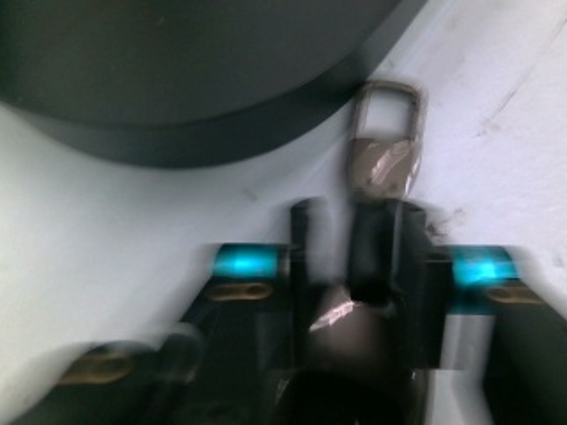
What's the range from the camera to the metal clip seen at column 385, row 140? In centimetres, please.
Answer: Roughly 11.4 cm.
Depth of the spot at pixel column 165, row 250 from the viewer? In centimetres, please.
Answer: Estimated at 11.4 cm.
Checking: how far is the spot at pixel column 440, row 123 from the metal clip seen at column 385, row 140? In centimetres, please.
Answer: Best guess: 2.3 cm.
